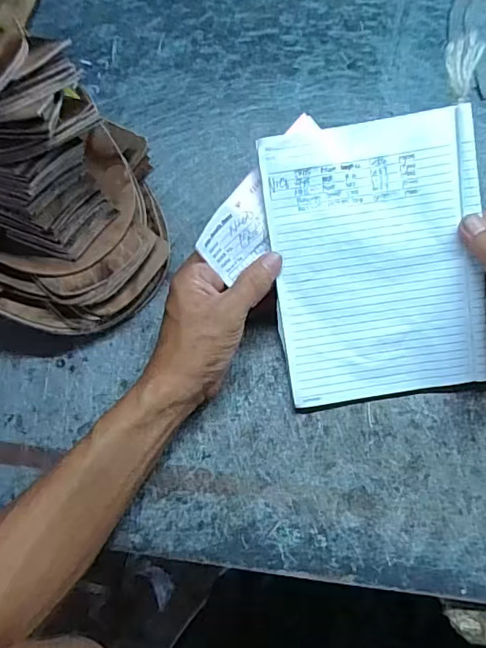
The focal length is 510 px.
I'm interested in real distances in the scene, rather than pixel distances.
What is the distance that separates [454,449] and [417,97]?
1.131 feet

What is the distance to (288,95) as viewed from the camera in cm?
51.6

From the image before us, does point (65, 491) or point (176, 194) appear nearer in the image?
point (65, 491)

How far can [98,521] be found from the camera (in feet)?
1.086

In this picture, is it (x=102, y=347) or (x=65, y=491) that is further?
(x=102, y=347)

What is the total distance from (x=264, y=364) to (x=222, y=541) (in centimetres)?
13.1

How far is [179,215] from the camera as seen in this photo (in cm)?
46.7

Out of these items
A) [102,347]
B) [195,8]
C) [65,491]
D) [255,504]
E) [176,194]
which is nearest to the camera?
[65,491]

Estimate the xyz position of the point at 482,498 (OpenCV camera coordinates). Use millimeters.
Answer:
(168, 122, 349)

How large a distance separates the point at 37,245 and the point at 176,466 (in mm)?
193

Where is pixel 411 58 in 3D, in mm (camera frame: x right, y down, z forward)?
(175, -275, 522)

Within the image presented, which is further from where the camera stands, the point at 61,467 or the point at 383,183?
the point at 383,183

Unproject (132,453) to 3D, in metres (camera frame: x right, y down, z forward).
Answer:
(-0.071, 0.085, 0.339)

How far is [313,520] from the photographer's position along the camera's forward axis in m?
0.352

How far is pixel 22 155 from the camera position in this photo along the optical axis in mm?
326

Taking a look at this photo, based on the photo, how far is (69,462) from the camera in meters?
0.326

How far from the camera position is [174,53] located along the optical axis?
1.804ft

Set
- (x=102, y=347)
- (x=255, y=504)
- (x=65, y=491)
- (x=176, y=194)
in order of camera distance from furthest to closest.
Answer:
(x=176, y=194) > (x=102, y=347) > (x=255, y=504) > (x=65, y=491)

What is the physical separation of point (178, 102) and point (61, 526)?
0.404 m

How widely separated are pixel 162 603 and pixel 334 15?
113.9 centimetres

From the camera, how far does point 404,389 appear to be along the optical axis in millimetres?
380

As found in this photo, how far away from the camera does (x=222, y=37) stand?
0.555 metres

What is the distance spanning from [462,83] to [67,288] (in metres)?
0.312
